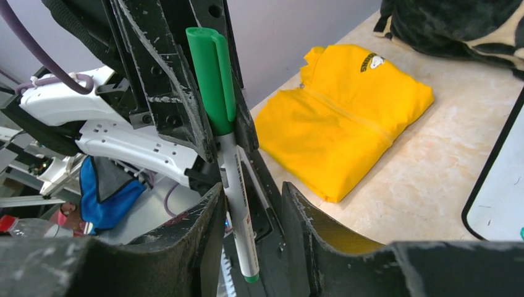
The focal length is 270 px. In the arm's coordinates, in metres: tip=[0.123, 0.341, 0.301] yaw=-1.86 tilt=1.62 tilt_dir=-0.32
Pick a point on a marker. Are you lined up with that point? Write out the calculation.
Marker: at (208, 43)
Where the gripper would land if it went straight down: (255, 187)
Error right in the image ≈ 0.027 m (as if seen from straight overhead; perspective puts the point's pixel left of the landing spot)
Error up in the image ≈ 0.006 m
Image right, in the arm's axes = (cos(yaw), sin(yaw)) = (cos(-1.86), sin(-1.86)) = (-0.285, -0.958)
Image up, in the arm's axes = (-sin(yaw), cos(yaw)) = (0.958, -0.285)
Move = error right × image right + error up × image up = 0.027 × (-0.285, -0.958) + 0.006 × (0.958, -0.285) = (-0.002, -0.028) m
Goal = tip + move = (0.123, 0.341) + (-0.002, -0.028) = (0.121, 0.313) m
Length of the move = √((-0.002)² + (-0.028)²) = 0.028 m
Lined up (within 0.02 m)? 0.028 ≥ 0.02, so no
